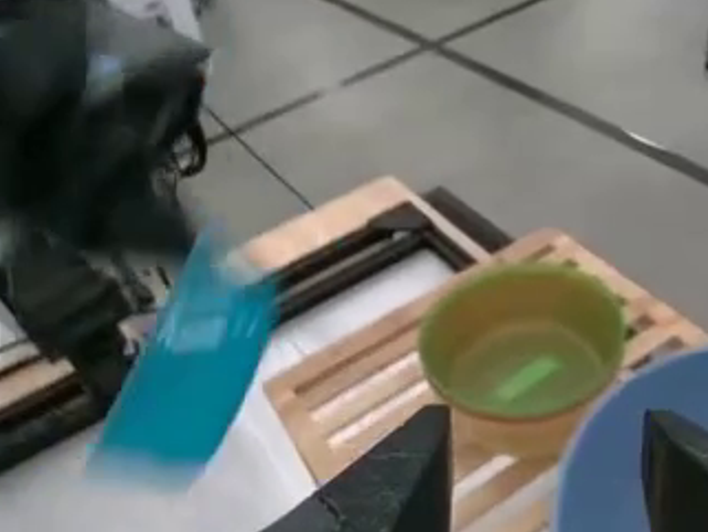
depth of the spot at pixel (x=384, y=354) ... 1.7 ft
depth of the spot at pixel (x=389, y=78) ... 10.7 ft
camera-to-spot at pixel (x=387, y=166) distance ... 8.9 ft
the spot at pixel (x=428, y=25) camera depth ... 11.8 ft
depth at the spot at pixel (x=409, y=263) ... 2.8 ft
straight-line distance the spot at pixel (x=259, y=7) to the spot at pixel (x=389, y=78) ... 4.5 ft
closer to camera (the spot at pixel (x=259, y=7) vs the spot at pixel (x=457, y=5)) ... the spot at pixel (x=457, y=5)
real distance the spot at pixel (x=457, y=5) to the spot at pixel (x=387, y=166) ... 4.8 ft
